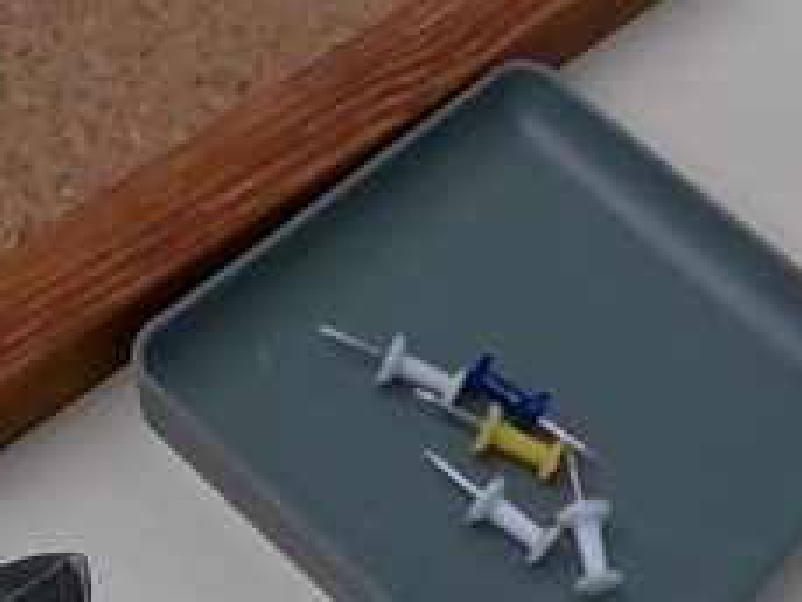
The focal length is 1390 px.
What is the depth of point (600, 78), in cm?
25.4
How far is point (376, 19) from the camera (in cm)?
23.7
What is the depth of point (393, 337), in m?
0.217
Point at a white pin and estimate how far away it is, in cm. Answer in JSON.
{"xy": [492, 505], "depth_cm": 20.5}
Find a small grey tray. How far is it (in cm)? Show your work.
Location: (523, 232)
Edges: (323, 201), (754, 601)
Size in the image = sqrt((754 - 323)**2 + (601 - 201)**2) = 588 px
Actual size ~ 9.0 cm
Depth = focal length * actual size / size in the image = 1390 * 9.0 / 588 = 21.3 cm
